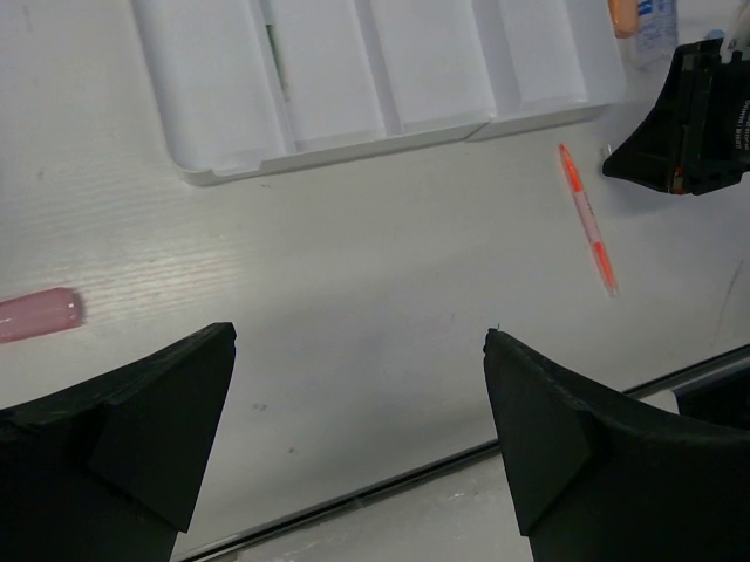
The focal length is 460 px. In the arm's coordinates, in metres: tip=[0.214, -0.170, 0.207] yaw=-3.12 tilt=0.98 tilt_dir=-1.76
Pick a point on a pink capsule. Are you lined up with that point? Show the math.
Pink capsule: at (50, 310)
Where the gripper would land, going straight down: (286, 324)
Gap right in the image ~ -0.150 m
Gap up in the image ~ 0.008 m
Image right, in the arm's axes = (cos(yaw), sin(yaw)) = (cos(-3.12), sin(-3.12)) = (-1.000, -0.022)
Image up, in the arm's axes = (-sin(yaw), cos(yaw)) = (0.022, -1.000)
Move = gap right * image right + gap up * image up = -0.150 * (-1.000, -0.022) + 0.008 * (0.022, -1.000) = (0.150, -0.005) m
Goal = tip + move = (0.214, -0.170) + (0.150, -0.005) = (0.364, -0.175) m
Length of the move = sqrt(0.150**2 + (-0.005)**2) = 0.150 m
Lined up (within 0.02 m)? 0.150 >= 0.02, so no
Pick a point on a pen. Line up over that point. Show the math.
Pen: at (574, 180)
Where the gripper would land, going straight down: (286, 324)
Gap right in the image ~ 0.248 m
Gap up in the image ~ 0.128 m
Image right, in the arm's axes = (cos(yaw), sin(yaw)) = (cos(-3.12), sin(-3.12)) = (-1.000, -0.022)
Image up, in the arm's axes = (-sin(yaw), cos(yaw)) = (0.022, -1.000)
Move = gap right * image right + gap up * image up = 0.248 * (-1.000, -0.022) + 0.128 * (0.022, -1.000) = (-0.245, -0.133) m
Goal = tip + move = (0.214, -0.170) + (-0.245, -0.133) = (-0.031, -0.303) m
Length of the move = sqrt((-0.245)**2 + (-0.133)**2) = 0.279 m
Lined up already (within 0.02 m)? 0.279 >= 0.02, so no
